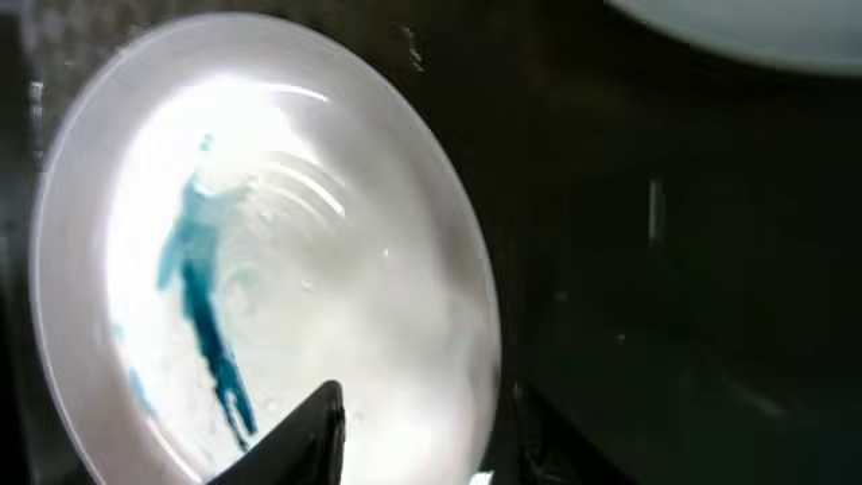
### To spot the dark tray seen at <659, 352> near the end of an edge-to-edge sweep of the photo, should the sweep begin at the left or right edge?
left

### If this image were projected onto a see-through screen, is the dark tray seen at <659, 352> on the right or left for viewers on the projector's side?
right

